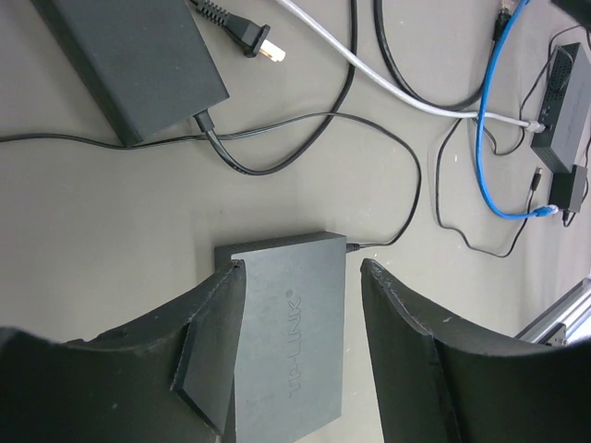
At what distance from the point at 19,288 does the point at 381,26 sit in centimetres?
31.5

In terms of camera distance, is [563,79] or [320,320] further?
[563,79]

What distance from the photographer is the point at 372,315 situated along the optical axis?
0.404ft

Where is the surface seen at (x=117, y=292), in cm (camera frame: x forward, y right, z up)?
(21.1, -10.8, -4.1)

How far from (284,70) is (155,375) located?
0.238 metres

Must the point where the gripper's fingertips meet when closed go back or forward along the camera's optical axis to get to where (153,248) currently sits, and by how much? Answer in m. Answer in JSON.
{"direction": "forward", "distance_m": 0.071}

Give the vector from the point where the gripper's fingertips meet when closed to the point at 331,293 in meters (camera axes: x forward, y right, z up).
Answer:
(0.131, 0.023, -0.037)

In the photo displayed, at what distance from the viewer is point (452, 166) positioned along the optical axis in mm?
400

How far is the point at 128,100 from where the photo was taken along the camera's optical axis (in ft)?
0.552

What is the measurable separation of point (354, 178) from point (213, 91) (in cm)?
15.6

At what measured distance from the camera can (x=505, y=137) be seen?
464mm

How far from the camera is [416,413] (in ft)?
0.247

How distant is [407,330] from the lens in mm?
81

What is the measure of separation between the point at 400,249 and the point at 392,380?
28.1 centimetres

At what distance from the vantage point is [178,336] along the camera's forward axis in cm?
7.4

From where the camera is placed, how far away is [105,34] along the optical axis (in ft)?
0.522

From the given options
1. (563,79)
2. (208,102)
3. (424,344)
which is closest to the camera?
(424,344)

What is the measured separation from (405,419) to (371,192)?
258 mm

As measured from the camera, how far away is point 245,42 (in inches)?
8.58

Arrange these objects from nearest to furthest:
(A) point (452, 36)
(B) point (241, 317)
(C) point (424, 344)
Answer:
(C) point (424, 344) → (B) point (241, 317) → (A) point (452, 36)

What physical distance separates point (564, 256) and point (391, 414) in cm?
72.4

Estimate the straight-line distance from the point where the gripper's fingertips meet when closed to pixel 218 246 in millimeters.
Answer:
112

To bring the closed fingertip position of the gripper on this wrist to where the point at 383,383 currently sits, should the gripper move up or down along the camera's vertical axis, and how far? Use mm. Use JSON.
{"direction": "down", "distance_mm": 29}

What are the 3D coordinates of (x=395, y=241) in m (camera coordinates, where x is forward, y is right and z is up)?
(0.357, 0.094, -0.019)

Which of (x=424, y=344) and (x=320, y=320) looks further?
(x=320, y=320)

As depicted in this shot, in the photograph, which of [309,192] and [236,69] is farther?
[309,192]

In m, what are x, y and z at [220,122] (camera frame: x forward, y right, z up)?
(0.234, -0.052, 0.065)
